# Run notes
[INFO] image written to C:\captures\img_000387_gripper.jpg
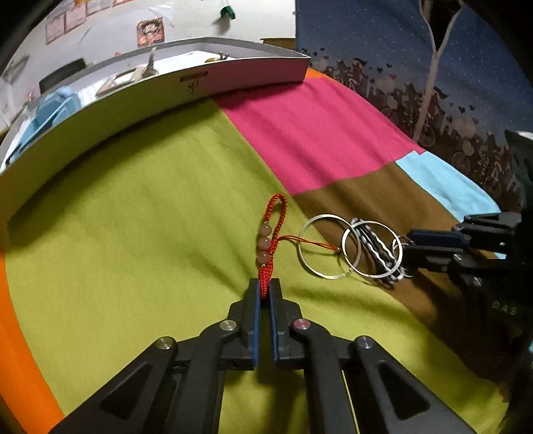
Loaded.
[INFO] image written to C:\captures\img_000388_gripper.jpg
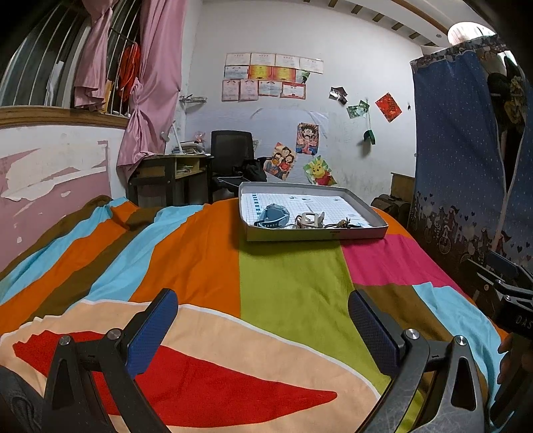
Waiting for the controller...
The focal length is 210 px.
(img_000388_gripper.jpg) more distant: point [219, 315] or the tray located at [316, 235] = The tray located at [316, 235].
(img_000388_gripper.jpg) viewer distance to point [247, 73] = 72.2 inches.
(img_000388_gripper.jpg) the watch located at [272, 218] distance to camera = 17.6 inches.
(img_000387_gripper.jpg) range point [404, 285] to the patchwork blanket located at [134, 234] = 7.1 inches.
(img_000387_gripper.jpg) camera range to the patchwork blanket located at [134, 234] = 4.2 inches.
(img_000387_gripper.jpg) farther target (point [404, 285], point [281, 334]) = Point [404, 285].
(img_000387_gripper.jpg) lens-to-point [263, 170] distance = 5.5 inches.
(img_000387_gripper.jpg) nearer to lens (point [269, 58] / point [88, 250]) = Point [88, 250].
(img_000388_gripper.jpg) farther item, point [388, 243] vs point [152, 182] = Point [152, 182].
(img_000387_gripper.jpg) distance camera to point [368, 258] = 4.9 inches.
